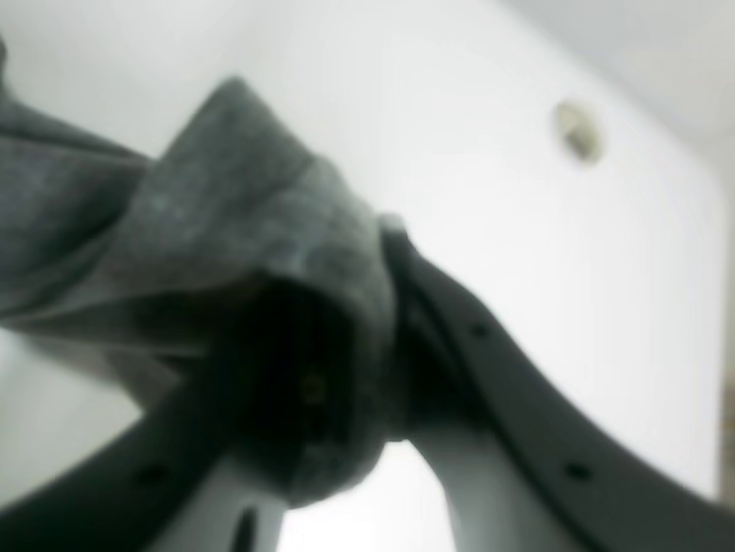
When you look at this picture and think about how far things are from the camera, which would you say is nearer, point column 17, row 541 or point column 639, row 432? point column 17, row 541
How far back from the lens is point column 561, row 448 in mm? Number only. 61
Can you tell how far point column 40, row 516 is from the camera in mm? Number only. 53
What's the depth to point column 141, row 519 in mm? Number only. 53
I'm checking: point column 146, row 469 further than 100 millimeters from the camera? nope
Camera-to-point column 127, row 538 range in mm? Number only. 50
